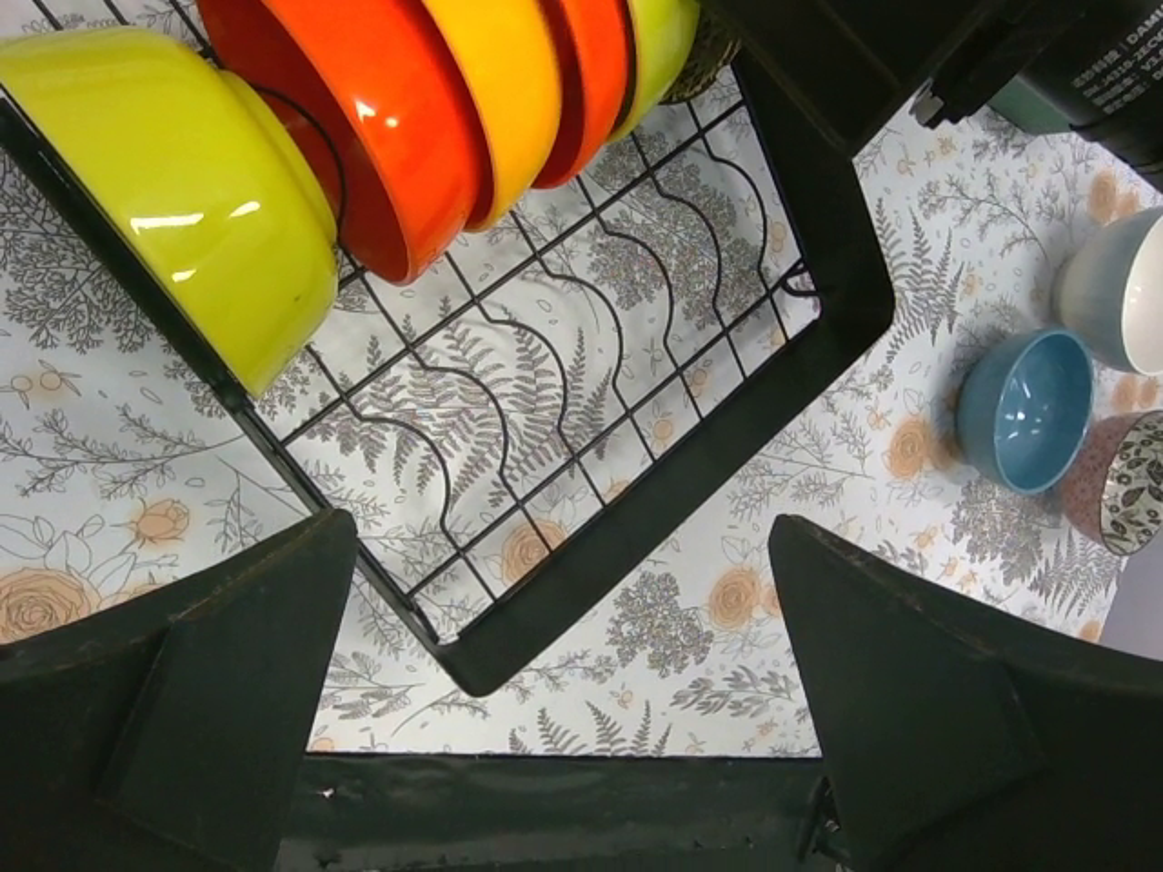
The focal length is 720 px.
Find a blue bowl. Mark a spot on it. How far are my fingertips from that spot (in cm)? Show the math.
Where the fingertips would meet: at (560, 529), depth ≈ 14.9 cm
Blue bowl: at (1027, 409), depth ≈ 52.8 cm
Ahead = object depth - fingertip depth = 52.8 - 14.9 = 37.9 cm
Right of the fingertips ≈ 34.6 cm
Down from the fingertips ≈ -4.3 cm
Straight-line distance = √(ahead² + right² + down²) = √(37.9² + 34.6² + (-4.3)²) = 51.5 cm
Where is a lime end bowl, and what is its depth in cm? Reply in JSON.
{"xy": [180, 180], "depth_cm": 17.1}
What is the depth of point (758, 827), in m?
0.505
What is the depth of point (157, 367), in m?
0.278
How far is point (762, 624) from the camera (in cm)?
46.4
